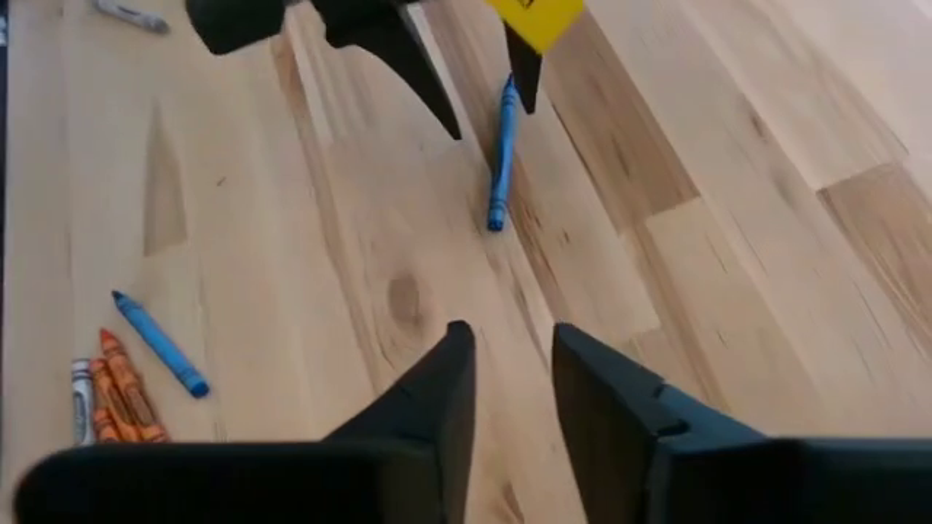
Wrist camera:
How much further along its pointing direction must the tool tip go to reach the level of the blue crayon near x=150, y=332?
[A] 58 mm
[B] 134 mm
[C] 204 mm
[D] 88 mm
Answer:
B
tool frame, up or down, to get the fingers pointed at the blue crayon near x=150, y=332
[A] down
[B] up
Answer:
A
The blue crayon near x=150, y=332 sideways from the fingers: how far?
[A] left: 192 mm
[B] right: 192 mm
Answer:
A
